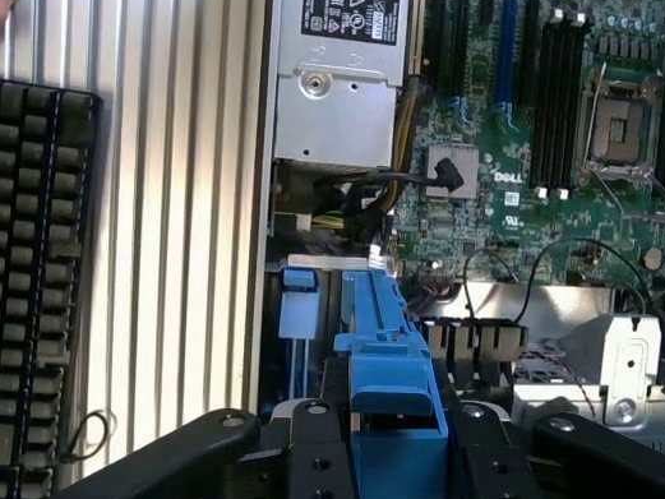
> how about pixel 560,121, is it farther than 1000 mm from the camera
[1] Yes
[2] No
[2]
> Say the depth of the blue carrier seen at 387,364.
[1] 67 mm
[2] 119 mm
[2]
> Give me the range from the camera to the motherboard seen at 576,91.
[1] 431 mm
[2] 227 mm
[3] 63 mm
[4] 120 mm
[1]
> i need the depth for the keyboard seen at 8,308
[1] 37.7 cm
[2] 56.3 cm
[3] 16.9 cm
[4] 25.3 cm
[1]
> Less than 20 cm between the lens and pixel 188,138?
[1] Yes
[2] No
[2]
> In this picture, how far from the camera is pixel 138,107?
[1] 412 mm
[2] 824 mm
[1]
